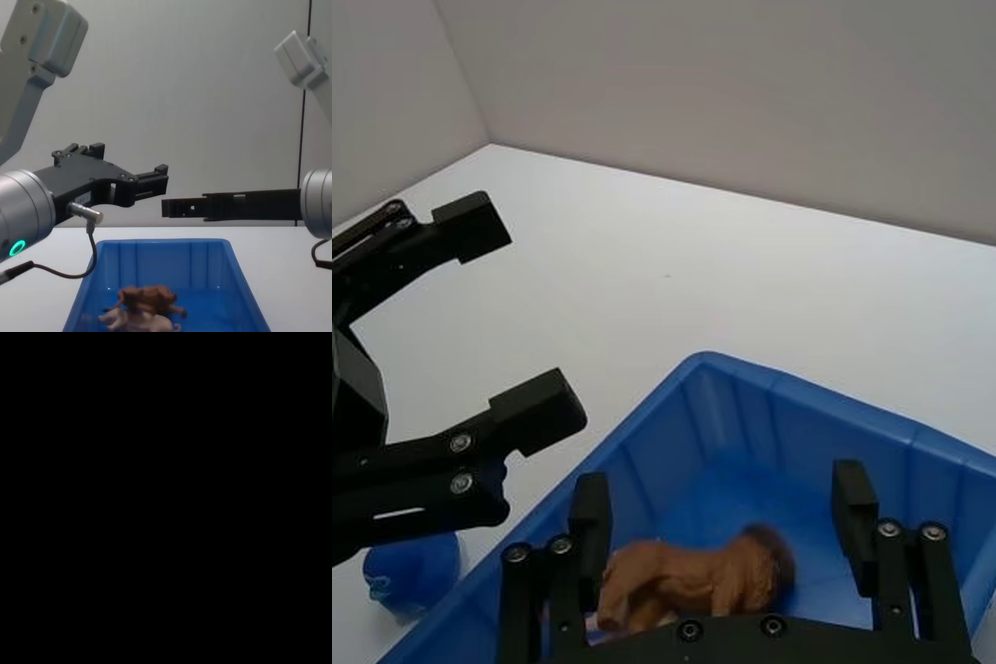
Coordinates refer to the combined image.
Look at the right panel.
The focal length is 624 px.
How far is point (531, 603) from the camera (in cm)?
13.5
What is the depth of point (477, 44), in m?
0.748
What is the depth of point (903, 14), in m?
0.422
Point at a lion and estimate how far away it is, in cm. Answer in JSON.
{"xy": [698, 573], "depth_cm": 27.1}
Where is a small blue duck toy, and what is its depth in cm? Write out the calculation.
Location: (414, 570)
Endpoints: (368, 588), (460, 571)
Apparent span = √((460 - 368)² + (588 - 571)²) = 94 px
Actual span ≈ 4.6 cm
Distance from the camera = focal length × actual span / apparent span = 624 × 4.6 / 94 = 30.5 cm
